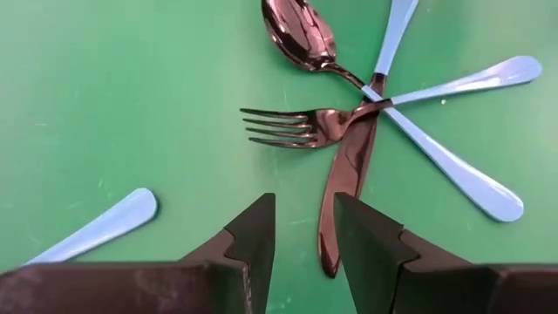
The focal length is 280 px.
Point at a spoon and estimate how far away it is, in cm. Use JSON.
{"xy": [301, 34], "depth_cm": 18.5}
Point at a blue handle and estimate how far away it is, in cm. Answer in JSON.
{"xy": [132, 212], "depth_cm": 15.2}
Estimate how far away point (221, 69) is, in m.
0.19
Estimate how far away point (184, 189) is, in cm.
15.9
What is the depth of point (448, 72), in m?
0.19
